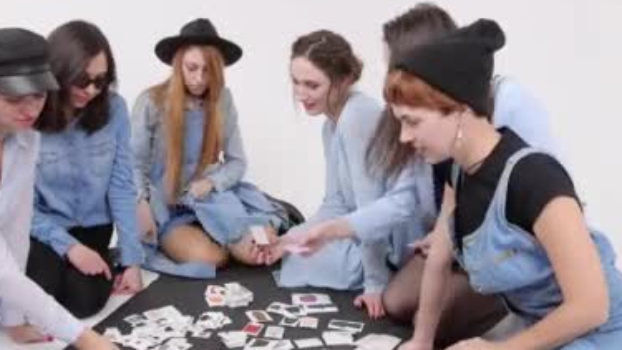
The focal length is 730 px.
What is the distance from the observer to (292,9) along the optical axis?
496cm

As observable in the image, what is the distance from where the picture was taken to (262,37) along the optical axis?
4976 millimetres

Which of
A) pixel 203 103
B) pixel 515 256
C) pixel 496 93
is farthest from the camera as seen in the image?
pixel 203 103

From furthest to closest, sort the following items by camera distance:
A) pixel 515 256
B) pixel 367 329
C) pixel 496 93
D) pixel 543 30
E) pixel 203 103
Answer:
pixel 543 30 > pixel 203 103 > pixel 367 329 > pixel 496 93 > pixel 515 256

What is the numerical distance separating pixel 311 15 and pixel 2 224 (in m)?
2.87

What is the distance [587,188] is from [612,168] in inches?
7.1

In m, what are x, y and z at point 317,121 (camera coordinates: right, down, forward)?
(0.04, -0.37, 5.16)

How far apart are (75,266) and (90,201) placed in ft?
1.16

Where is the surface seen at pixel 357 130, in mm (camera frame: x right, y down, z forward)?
(200, -195, 3222)

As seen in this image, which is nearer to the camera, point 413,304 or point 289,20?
point 413,304

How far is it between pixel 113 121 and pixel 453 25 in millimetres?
1579

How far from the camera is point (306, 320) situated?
3197 mm

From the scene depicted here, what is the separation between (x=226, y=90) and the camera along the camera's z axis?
12.8 ft

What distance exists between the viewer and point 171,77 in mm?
3714

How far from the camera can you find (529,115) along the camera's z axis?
262 cm

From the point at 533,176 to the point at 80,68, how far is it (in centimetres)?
180

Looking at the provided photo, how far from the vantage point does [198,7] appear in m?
4.91

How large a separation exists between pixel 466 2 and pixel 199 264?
248 centimetres

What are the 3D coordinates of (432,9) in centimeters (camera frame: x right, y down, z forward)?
(46, -64, 285)

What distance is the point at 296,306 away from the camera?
3.35m

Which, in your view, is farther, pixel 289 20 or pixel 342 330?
pixel 289 20

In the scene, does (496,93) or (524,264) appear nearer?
(524,264)

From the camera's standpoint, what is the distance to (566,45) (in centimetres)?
455
